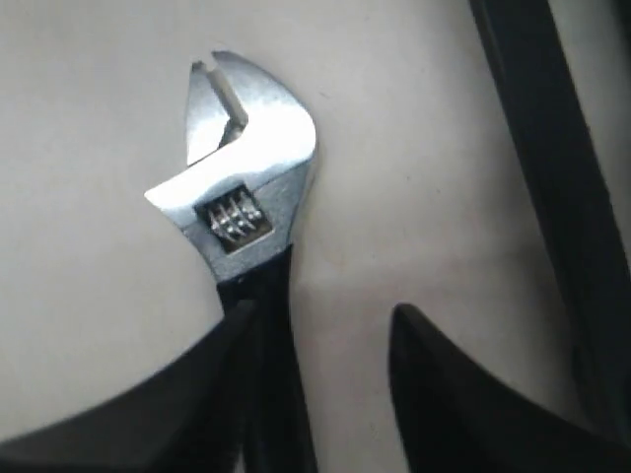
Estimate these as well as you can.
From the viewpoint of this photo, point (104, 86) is fifteen centimetres away.
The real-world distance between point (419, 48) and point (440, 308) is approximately seven centimetres.
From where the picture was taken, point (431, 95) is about fourteen centimetres away.
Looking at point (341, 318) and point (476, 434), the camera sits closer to point (476, 434).
